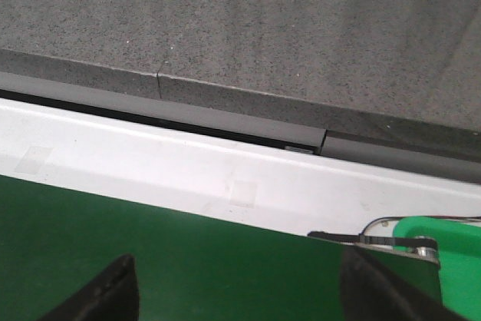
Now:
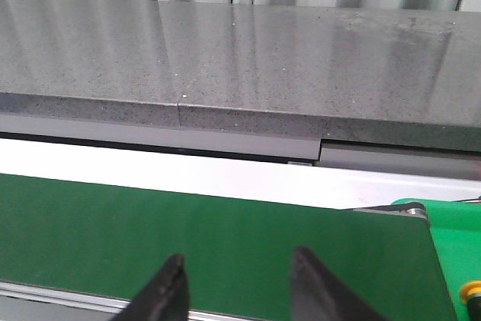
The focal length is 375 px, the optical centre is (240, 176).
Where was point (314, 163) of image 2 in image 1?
[315, 151]
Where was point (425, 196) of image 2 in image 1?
[437, 206]
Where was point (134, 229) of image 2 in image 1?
[95, 257]
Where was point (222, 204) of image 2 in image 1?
[202, 227]
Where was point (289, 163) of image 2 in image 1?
[286, 148]
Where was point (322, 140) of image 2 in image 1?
[328, 131]
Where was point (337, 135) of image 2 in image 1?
[347, 128]
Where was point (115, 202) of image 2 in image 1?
[74, 215]
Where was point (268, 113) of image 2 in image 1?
[268, 96]
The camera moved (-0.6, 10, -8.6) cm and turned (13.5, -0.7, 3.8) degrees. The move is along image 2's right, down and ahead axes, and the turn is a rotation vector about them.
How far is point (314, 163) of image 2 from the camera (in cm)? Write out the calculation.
Match in image 1: (315, 151)
Lens distortion: small
With the camera's turn undone = (315, 151) rotated by (-13.5, 0.7, -3.8) degrees = (322, 235)
Shift in y = 235 - 163 = 72 px
Pixels from centre = 235 - 176 = 59 px
Depth = (focal length * move down - pixels from centre * move ahead) / shift = (375 * 10 - 59 * (-8.6)) / 72 = (3750 - (-507.4)) / 72 = 4257.4 / 72 = 59.1 cm
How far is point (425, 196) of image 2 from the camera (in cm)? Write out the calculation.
Match in image 1: (437, 206)
Lens distortion: small
With the camera's turn undone = (437, 206) rotated by (-13.5, 0.7, -3.8) degrees = (456, 284)
Shift in y = 284 - 196 = 88 px
Pixels from centre = 284 - 176 = 108 px
Depth = (focal length * move down - pixels from centre * move ahead) / shift = (375 * 10 - 108 * (-8.6)) / 88 = (3750 - (-928.8)) / 88 = 4678.8 / 88 = 53.2 cm
